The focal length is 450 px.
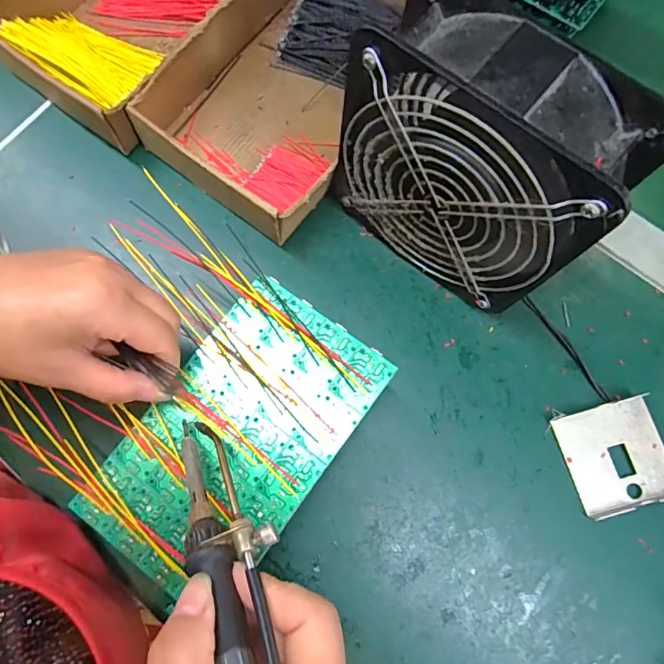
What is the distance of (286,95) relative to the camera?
1.256ft

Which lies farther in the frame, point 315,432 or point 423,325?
point 423,325

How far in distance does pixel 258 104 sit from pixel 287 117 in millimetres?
27

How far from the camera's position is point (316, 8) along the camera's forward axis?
0.383 m

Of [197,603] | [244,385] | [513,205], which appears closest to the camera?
[197,603]

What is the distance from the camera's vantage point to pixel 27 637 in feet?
0.649

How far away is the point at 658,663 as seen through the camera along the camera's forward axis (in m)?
0.291

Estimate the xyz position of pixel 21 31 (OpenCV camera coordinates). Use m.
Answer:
(-0.251, -0.242, 0.356)

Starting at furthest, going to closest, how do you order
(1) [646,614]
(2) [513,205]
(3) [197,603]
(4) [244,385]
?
(1) [646,614] > (4) [244,385] > (2) [513,205] > (3) [197,603]

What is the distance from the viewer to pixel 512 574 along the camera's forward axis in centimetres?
29.6

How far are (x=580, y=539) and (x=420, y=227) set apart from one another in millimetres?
232

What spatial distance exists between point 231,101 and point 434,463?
0.331m

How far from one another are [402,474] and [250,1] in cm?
38.8

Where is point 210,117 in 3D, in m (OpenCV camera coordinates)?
(-0.102, -0.177, 0.375)

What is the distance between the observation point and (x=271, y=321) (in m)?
0.273

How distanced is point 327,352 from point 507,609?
203 mm

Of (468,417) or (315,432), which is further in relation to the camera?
(468,417)

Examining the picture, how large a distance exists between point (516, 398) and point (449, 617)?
6.01 inches

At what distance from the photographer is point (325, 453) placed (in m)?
0.254

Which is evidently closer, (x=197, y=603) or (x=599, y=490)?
(x=197, y=603)

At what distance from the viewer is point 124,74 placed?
36.8 centimetres

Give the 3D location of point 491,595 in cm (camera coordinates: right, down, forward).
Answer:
(10.2, 17.1, 29.2)

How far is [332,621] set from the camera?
158 millimetres
